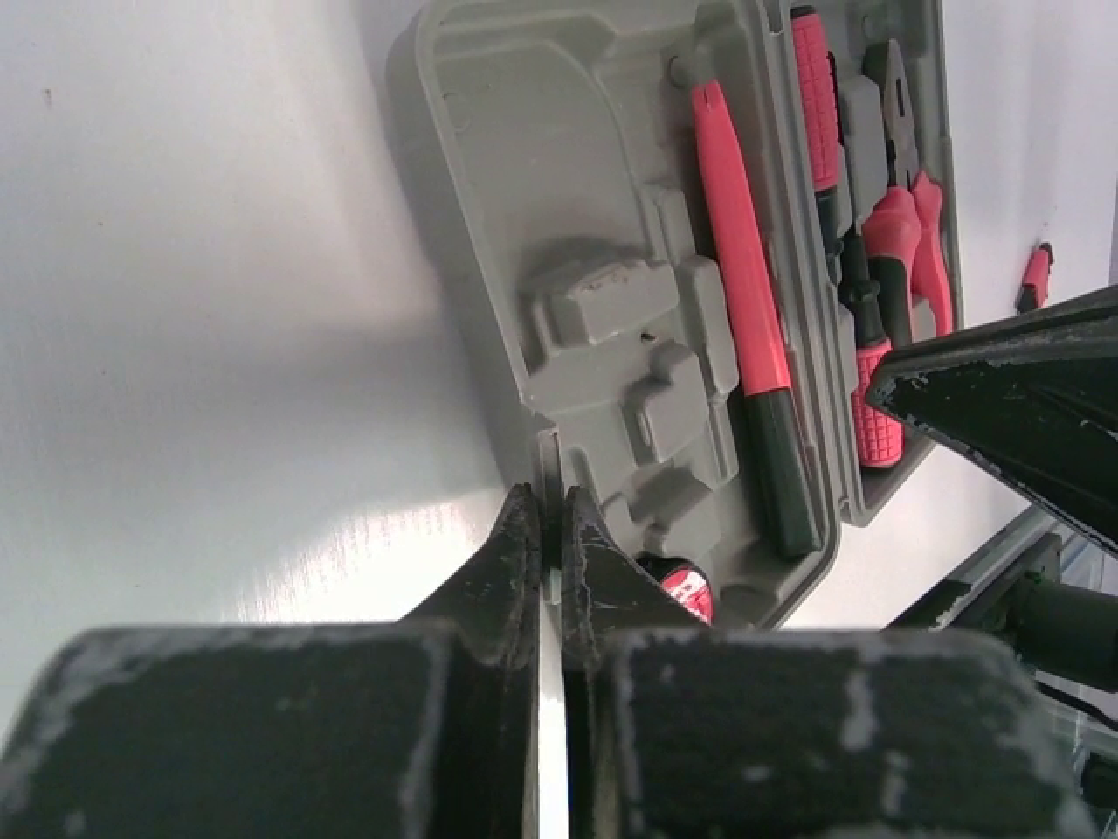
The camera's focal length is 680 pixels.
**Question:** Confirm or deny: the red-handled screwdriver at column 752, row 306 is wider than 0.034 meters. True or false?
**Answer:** false

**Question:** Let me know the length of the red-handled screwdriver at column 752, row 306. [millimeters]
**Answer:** around 157 millimeters

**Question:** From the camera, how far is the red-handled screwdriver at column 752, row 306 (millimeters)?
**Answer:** around 205 millimeters

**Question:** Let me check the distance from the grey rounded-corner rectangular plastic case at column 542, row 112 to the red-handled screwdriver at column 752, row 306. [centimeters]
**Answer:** around 8 centimeters

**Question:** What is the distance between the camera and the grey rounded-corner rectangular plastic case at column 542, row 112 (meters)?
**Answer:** around 0.17 meters

